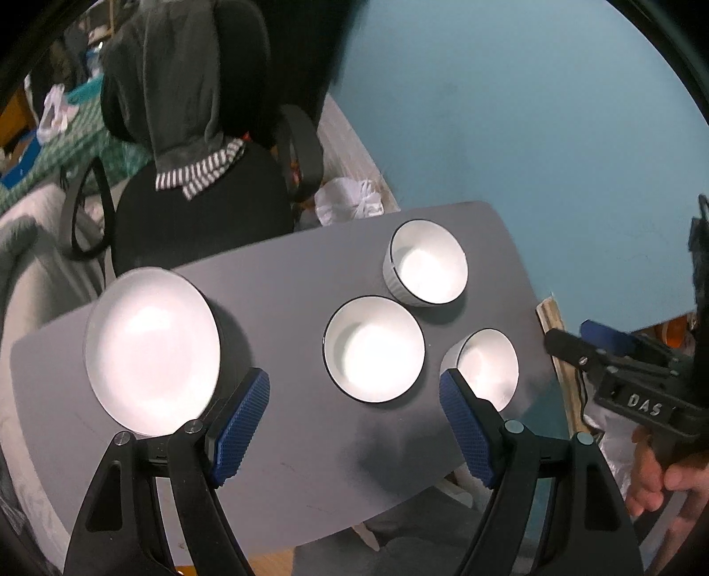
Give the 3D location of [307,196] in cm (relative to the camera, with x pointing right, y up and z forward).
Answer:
(-8.4, 18.8, 46.7)

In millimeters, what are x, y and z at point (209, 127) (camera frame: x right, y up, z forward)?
(-362, 433, 513)

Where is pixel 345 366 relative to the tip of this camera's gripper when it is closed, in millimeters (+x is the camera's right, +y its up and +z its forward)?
(-9, -43, 178)

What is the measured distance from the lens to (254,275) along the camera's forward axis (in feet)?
1.030

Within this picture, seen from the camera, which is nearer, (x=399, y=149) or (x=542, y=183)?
(x=542, y=183)

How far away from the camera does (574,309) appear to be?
13.18 inches

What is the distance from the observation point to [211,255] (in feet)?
1.703

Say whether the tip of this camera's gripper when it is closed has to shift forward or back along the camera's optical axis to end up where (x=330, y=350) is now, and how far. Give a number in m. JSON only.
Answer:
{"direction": "forward", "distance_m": 0.165}

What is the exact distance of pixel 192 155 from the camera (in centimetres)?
53.2

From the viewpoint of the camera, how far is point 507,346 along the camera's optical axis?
312 millimetres

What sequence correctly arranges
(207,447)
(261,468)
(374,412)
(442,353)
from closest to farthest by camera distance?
(207,447) → (261,468) → (374,412) → (442,353)

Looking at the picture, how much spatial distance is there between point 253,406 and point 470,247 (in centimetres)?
42.1

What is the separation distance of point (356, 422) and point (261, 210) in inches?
19.24

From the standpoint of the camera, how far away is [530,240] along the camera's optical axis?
389 millimetres

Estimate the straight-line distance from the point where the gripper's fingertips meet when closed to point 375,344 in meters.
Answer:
0.186

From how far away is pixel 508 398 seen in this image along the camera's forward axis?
0.292 meters

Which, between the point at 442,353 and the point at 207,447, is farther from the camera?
the point at 442,353

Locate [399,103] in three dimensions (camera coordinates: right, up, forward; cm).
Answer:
(11.8, 50.0, 55.8)

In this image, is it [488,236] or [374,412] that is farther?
[488,236]

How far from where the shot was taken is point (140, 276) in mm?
227

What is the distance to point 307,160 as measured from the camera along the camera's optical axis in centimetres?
44.9

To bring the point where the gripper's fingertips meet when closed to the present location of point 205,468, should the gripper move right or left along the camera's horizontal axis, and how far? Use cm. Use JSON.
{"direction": "left", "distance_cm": 4.2}

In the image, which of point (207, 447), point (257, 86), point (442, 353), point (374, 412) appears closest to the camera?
point (207, 447)

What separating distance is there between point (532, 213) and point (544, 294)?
5.52 inches

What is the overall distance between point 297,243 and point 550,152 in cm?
40.6

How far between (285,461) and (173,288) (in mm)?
230

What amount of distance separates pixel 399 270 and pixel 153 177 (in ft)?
2.186
